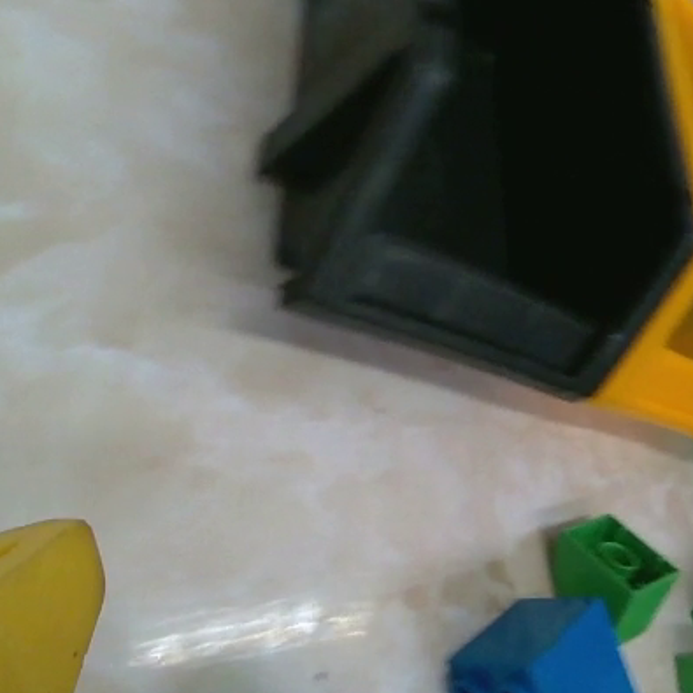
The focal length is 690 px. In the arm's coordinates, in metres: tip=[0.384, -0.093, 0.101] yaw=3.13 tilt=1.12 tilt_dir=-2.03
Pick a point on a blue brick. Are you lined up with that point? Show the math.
Blue brick: at (544, 662)
Where the gripper would land if it went straight down: (144, 599)
Offset right in the image ≈ 0.097 m
Offset up in the image ≈ -0.011 m
Image right, in the arm's axes = (cos(yaw), sin(yaw)) = (cos(3.13), sin(3.13)) = (-1.000, 0.012)
Image up, in the arm's axes = (-sin(yaw), cos(yaw)) = (-0.012, -1.000)
Move = offset right · image right + offset up · image up = 0.097 · (-1.000, 0.012) + (-0.011) · (-0.012, -1.000) = (-0.097, 0.012) m
Target = tip + move = (0.384, -0.093) + (-0.097, 0.012) = (0.287, -0.081) m
Length of the move = √((-0.097)² + 0.012²) = 0.098 m
Lined up (within 0.02 m)? 0.098 ≥ 0.02, so no
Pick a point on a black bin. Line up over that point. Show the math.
Black bin: at (523, 144)
Where the gripper would land if it went straight down: (144, 599)
Offset right in the image ≈ 0.114 m
Offset up in the image ≈ 0.179 m
Image right, in the arm's axes = (cos(yaw), sin(yaw)) = (cos(3.13), sin(3.13)) = (-1.000, 0.012)
Image up, in the arm's axes = (-sin(yaw), cos(yaw)) = (-0.012, -1.000)
Move = offset right · image right + offset up · image up = 0.114 · (-1.000, 0.012) + 0.179 · (-0.012, -1.000) = (-0.116, -0.178) m
Target = tip + move = (0.384, -0.093) + (-0.116, -0.178) = (0.268, -0.271) m
Length of the move = √((-0.116)² + (-0.178)²) = 0.212 m
Already lined up (within 0.02 m)? 0.212 ≥ 0.02, so no
